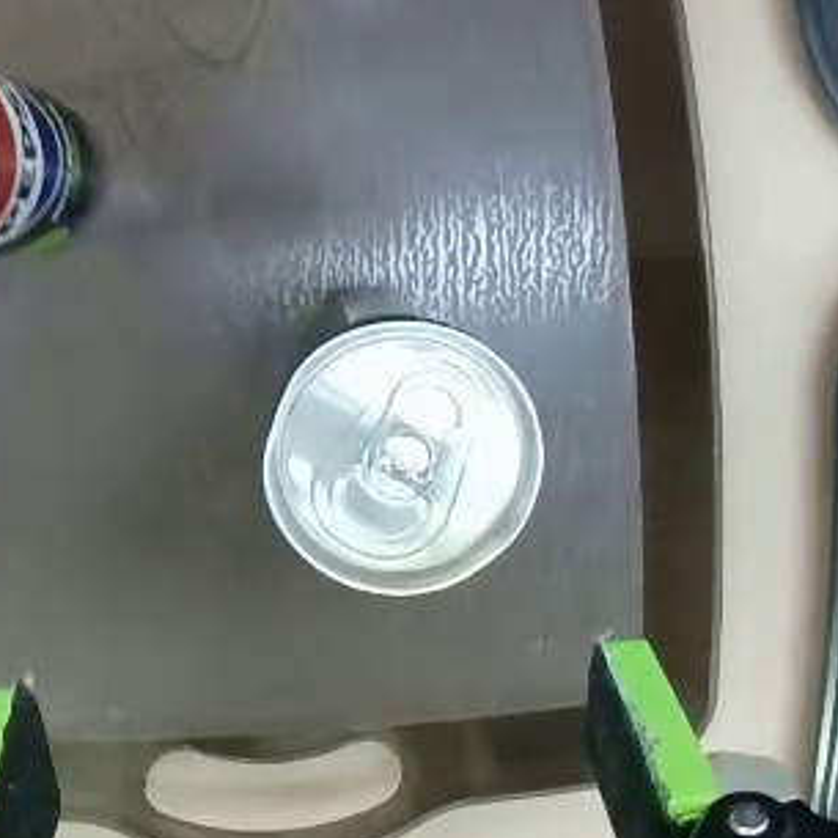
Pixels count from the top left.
Input: Given the brown tray and the can, return the one closer to the camera.
Output: That's the can.
Input: need width of the can
Output: It's about 0.051 meters across.
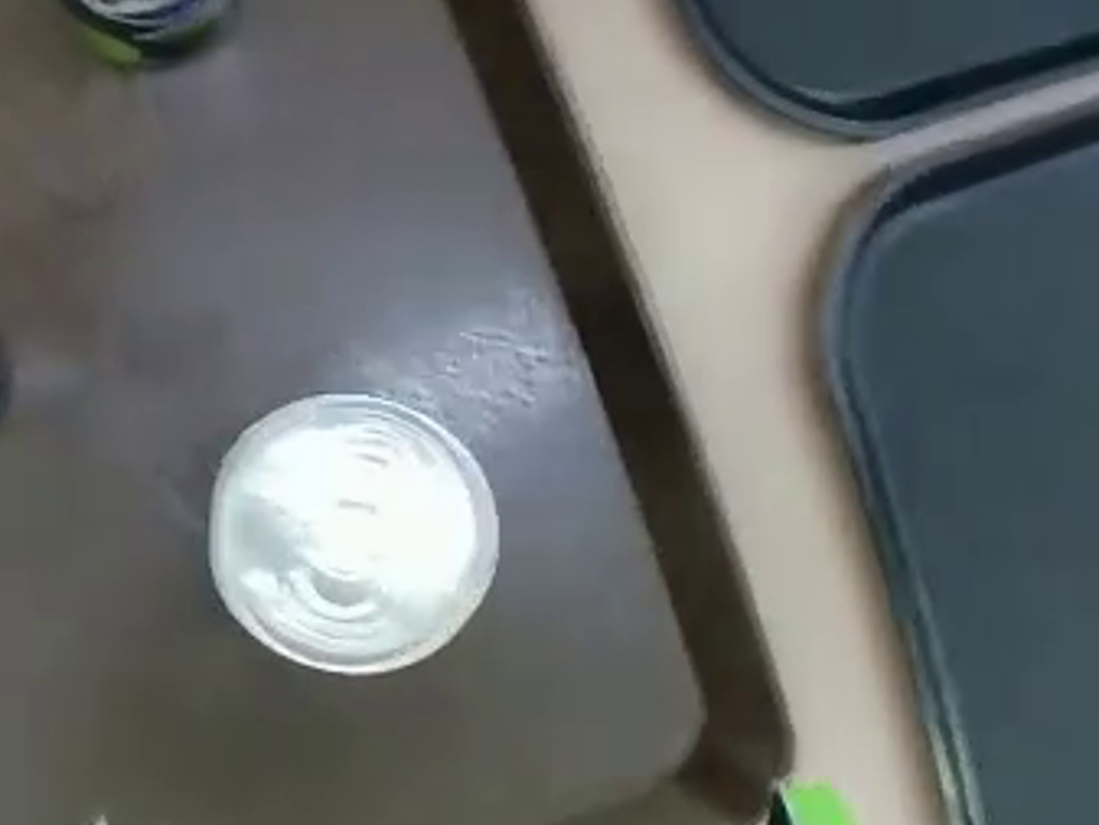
Input: need width of the cans
Output: It's about 0.053 meters across.
